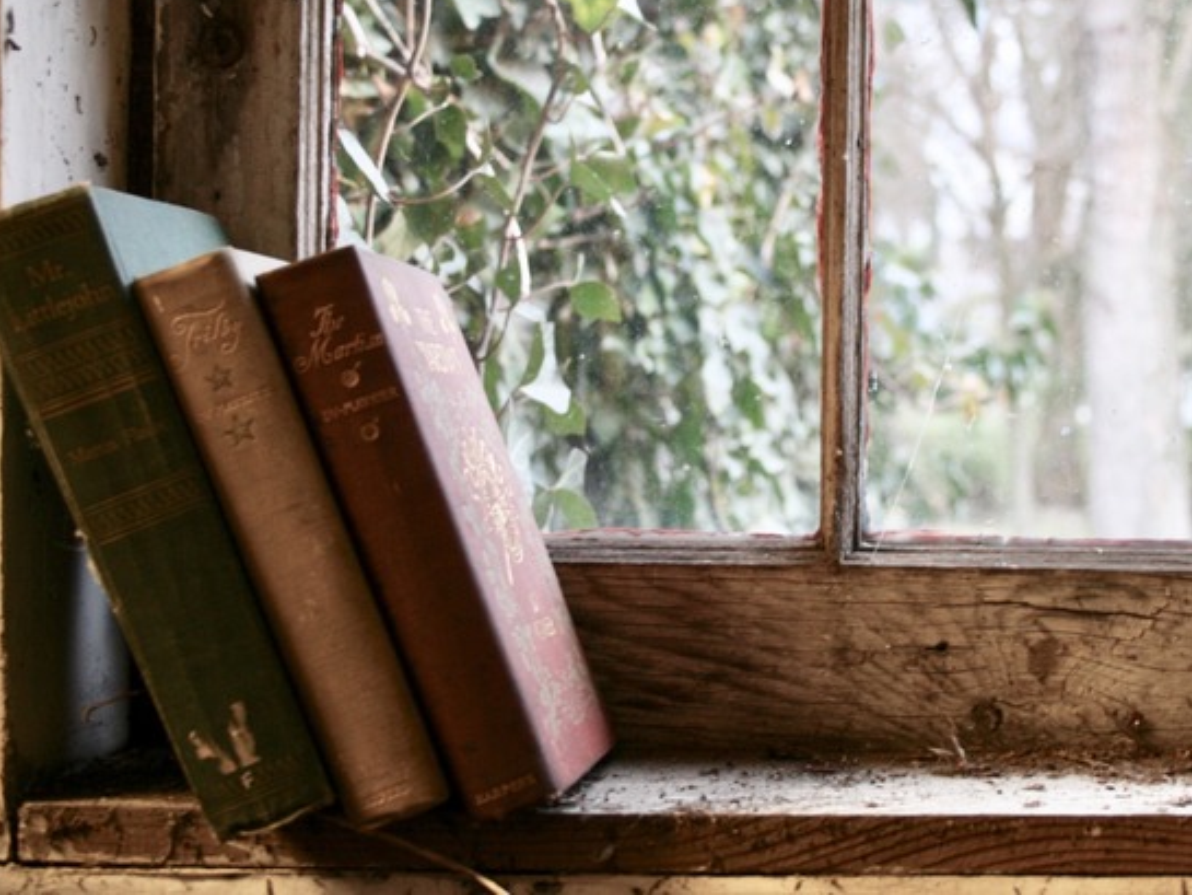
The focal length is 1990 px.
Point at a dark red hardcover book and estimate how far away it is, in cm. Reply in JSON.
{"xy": [440, 521], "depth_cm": 62.1}
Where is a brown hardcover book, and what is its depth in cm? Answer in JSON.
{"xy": [291, 535], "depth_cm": 61.7}
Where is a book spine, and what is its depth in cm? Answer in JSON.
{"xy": [145, 493], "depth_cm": 61.2}
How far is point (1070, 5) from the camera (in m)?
0.754
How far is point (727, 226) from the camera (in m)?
0.762
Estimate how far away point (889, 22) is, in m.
0.755
